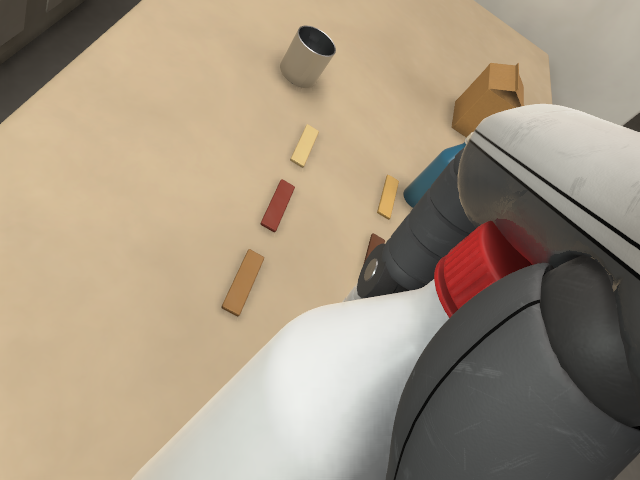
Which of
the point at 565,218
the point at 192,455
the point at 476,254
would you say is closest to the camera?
the point at 565,218

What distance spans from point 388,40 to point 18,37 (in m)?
1.31

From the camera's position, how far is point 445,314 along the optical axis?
0.14 meters

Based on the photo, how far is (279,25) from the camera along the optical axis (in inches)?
50.40

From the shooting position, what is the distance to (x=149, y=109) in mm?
946

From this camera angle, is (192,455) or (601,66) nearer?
(192,455)

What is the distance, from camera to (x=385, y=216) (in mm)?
1087

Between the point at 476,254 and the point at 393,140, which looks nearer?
the point at 476,254

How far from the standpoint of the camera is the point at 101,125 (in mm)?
878

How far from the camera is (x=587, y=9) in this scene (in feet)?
6.58

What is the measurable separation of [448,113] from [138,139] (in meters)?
0.85

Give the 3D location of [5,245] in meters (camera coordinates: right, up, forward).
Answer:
(-0.402, -0.007, 0.703)

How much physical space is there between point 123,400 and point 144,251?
0.715 feet

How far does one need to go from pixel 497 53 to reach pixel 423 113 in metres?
0.62

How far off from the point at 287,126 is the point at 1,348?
656mm

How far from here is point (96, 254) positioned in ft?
2.48

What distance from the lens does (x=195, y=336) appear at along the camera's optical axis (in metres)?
0.76

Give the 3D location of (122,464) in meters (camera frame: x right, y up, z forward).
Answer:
(-0.228, -0.259, 0.633)

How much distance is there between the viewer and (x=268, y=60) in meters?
1.19

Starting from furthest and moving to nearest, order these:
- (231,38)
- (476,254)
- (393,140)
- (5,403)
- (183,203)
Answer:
(393,140), (231,38), (183,203), (5,403), (476,254)

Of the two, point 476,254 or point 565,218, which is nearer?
point 565,218

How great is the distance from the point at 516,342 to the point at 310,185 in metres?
0.95

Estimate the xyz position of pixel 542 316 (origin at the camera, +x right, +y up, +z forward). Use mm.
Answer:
(40, -14, 100)
